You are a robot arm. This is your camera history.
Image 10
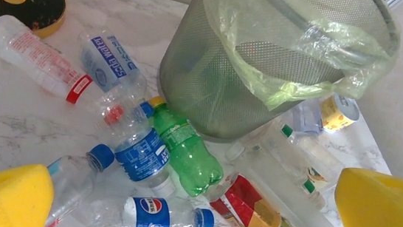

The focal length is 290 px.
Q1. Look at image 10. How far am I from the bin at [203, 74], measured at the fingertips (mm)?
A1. Estimated at 299 millimeters.

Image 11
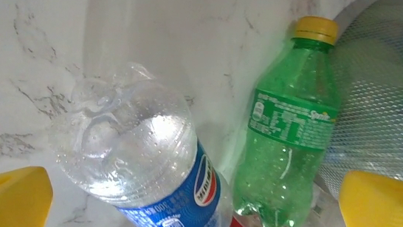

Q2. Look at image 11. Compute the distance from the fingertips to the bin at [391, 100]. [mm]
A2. 189 millimeters from the fingertips.

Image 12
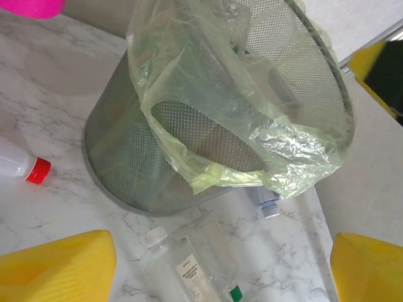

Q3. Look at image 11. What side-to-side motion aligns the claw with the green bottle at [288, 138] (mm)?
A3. It's 65 millimeters right.

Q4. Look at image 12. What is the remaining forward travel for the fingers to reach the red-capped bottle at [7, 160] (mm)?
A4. Roughly 200 millimeters ahead of the tips.

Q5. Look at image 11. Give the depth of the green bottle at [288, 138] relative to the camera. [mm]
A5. About 201 millimeters.

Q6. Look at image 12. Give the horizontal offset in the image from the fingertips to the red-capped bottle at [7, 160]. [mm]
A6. Should be 236 millimeters left.

